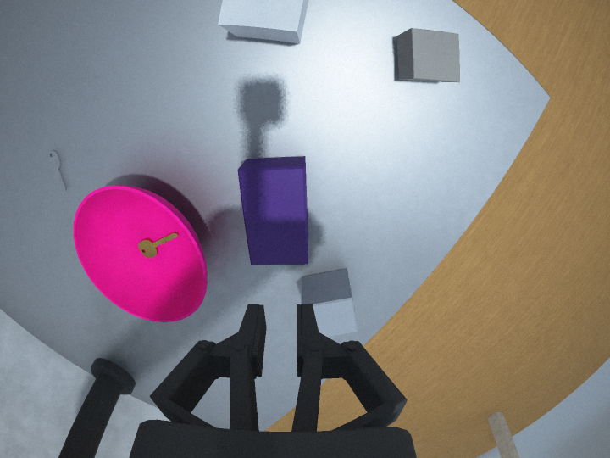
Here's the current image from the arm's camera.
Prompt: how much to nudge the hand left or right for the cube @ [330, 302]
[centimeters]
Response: 3.6 centimeters right

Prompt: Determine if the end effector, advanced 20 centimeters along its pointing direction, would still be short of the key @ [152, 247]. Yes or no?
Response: No

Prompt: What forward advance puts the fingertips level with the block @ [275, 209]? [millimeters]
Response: 95 millimeters

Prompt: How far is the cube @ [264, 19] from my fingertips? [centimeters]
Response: 16.8 centimeters

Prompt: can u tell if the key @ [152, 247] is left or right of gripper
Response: Left

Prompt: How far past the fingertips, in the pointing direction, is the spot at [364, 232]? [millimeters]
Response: 126 millimeters

